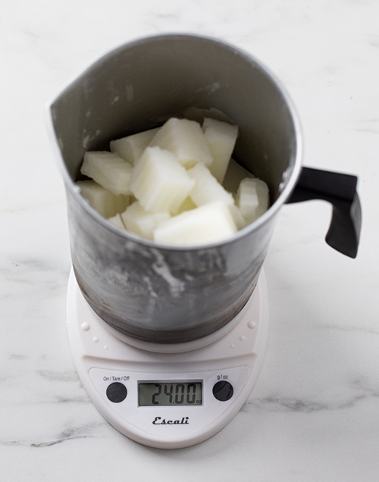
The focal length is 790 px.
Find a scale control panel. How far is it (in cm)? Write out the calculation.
Position in the image: (168, 399)
Endpoints: (92, 399), (236, 398)
Span in the image = sqrt((236 - 92)^2 + (399 - 398)^2) = 144 px
Actual span ≈ 10.7 cm
Distance = focal length * actual span / span in the image = 790 * 10.7 / 144 = 58.7 cm
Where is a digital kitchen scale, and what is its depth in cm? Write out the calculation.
Position in the image: (167, 374)
Endpoints: (78, 372), (257, 374)
Span in the image = sqrt((257 - 78)^2 + (374 - 372)^2) = 179 px
Actual span ≈ 13.4 cm
Distance = focal length * actual span / span in the image = 790 * 13.4 / 179 = 59.1 cm
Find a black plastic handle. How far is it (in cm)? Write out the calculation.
Position in the image: (339, 202)
Endpoints: (310, 167), (357, 251)
Span in the image = sqrt((357 - 310)^2 + (251 - 167)^2) = 96 px
Actual span ≈ 5.9 cm
Distance = focal length * actual span / span in the image = 790 * 5.9 / 96 = 48.6 cm
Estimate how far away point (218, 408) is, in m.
0.591
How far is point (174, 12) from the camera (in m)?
0.738
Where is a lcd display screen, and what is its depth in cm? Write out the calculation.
Position in the image: (170, 393)
Endpoints: (138, 394), (202, 392)
Span in the image = sqrt((202 - 138)^2 + (394 - 392)^2) = 64 px
Actual span ≈ 4.8 cm
Distance = focal length * actual span / span in the image = 790 * 4.8 / 64 = 59.2 cm
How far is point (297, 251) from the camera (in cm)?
66.3
